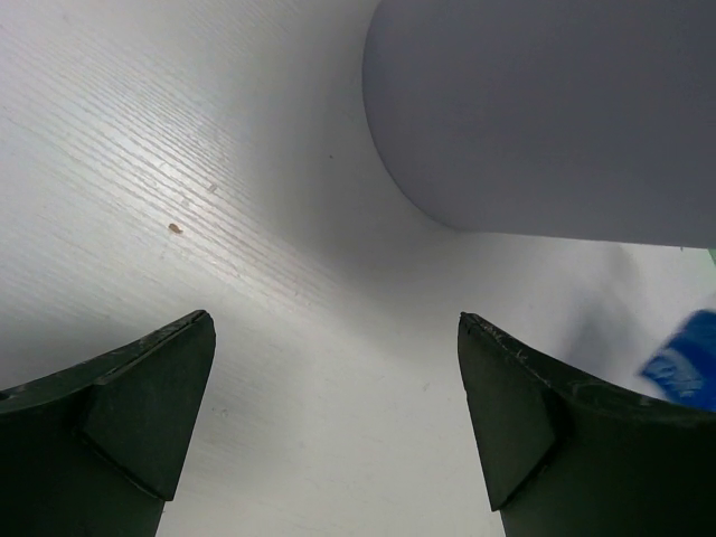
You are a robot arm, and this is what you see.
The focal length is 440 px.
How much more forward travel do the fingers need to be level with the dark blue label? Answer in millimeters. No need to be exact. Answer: 62 millimetres.
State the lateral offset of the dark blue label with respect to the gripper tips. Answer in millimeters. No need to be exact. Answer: Right 240 millimetres.
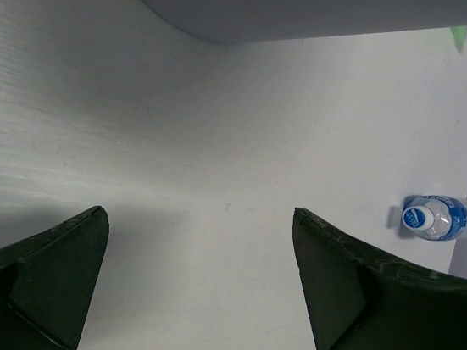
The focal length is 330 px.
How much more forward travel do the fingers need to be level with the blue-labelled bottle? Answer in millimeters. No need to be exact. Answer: 151 millimetres.
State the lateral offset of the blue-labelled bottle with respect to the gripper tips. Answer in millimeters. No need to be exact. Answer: Right 297 millimetres.
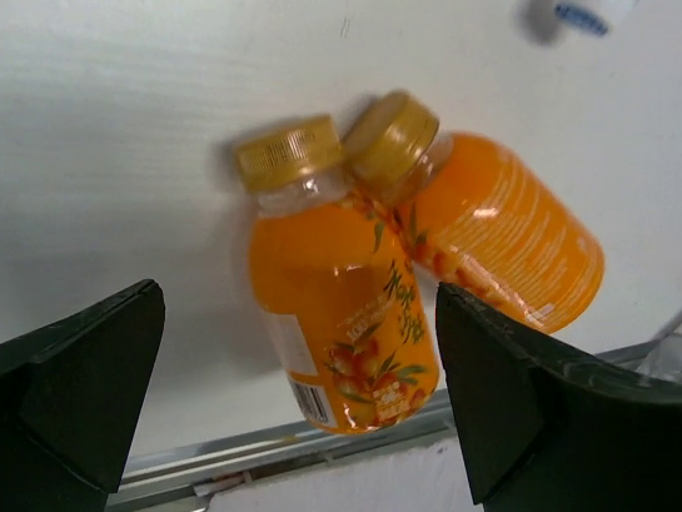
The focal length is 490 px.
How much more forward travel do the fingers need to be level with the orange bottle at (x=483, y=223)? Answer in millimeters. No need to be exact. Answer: 40 millimetres.
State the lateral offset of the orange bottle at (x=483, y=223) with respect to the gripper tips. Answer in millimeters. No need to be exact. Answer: Right 69 millimetres.
